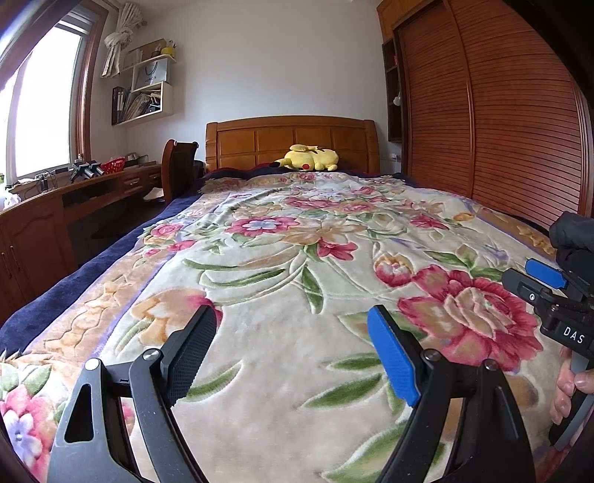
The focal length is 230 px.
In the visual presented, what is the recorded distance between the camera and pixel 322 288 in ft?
1.149

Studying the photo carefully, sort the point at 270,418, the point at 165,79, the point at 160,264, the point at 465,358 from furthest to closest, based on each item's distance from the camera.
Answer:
the point at 165,79 → the point at 160,264 → the point at 465,358 → the point at 270,418

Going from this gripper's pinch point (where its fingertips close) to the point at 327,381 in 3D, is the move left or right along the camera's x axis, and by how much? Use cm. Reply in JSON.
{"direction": "right", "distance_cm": 3.6}

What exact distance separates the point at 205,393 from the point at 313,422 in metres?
0.106

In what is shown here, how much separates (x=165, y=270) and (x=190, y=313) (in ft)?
0.550

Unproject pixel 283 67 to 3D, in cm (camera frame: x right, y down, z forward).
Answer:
(-6.5, -152.3, 147.2)

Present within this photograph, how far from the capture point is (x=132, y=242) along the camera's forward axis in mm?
558

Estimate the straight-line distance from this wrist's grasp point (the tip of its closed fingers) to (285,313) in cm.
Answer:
17.5

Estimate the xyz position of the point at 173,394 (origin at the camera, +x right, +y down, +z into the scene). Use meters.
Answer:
(-0.041, 0.050, 0.060)

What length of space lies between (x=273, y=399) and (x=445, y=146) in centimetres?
144.8

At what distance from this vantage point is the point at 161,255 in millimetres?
474

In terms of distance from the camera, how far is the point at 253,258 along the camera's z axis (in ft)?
1.472

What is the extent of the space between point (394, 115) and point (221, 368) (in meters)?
2.115

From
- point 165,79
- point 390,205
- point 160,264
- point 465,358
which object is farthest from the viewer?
point 165,79

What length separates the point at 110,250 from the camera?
503 millimetres

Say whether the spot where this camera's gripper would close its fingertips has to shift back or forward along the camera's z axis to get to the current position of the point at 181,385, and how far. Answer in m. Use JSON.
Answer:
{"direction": "back", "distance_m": 0.063}

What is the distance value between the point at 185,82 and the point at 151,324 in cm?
206.5

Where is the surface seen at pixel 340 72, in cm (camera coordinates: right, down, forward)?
(42.3, -152.6, 151.0)

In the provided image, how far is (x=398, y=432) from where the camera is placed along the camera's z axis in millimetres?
131

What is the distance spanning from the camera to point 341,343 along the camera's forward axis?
0.243 meters

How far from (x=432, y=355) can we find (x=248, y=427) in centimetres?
16.5

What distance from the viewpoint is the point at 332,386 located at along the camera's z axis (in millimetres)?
190

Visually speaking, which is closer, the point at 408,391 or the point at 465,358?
the point at 408,391

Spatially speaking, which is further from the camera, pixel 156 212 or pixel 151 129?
pixel 151 129

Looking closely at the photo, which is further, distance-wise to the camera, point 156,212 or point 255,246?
point 156,212

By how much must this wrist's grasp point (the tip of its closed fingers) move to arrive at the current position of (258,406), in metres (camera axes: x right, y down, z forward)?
(-0.029, 0.108, 0.041)

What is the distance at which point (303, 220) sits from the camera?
0.680 metres
